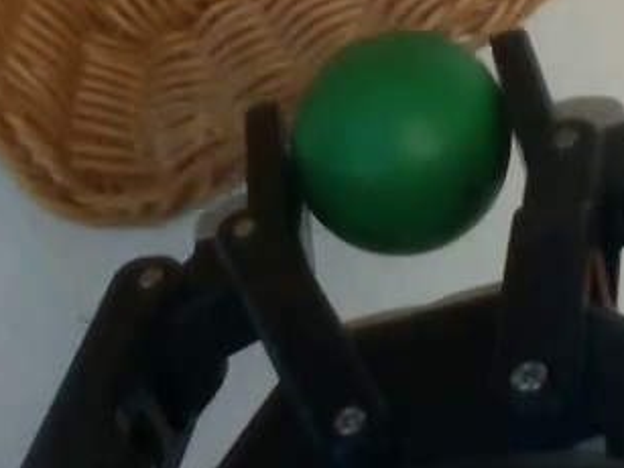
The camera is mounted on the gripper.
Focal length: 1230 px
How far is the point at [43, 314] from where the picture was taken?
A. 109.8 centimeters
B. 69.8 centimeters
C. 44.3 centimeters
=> C
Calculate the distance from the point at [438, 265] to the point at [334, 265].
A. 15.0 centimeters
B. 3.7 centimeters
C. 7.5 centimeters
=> B
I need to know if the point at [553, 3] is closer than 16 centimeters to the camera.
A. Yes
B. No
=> B
